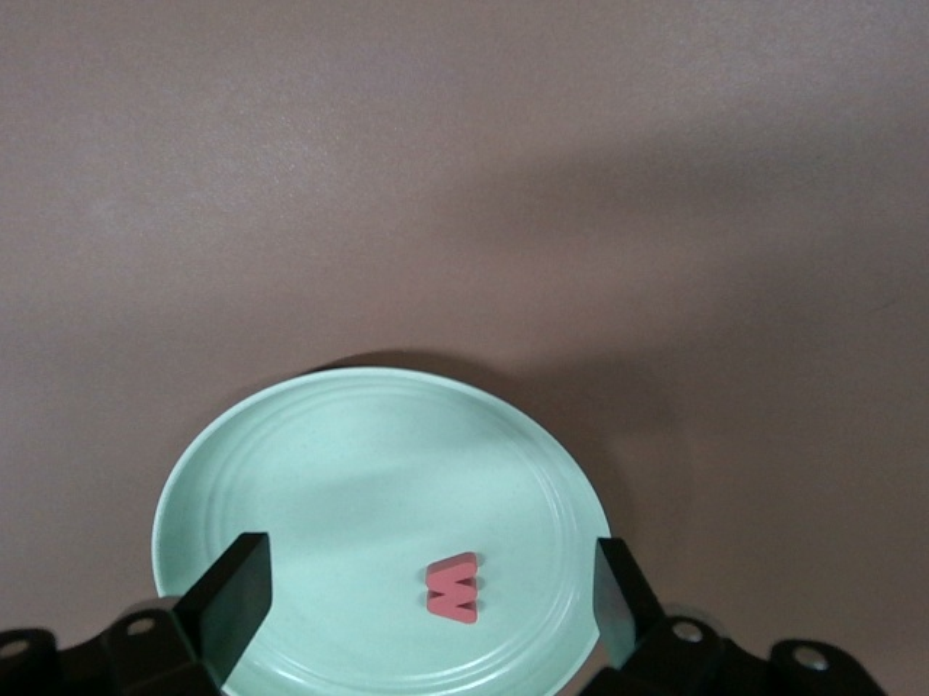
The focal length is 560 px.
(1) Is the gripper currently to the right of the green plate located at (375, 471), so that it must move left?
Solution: yes
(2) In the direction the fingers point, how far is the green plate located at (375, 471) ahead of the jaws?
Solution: Roughly 8.8 cm.
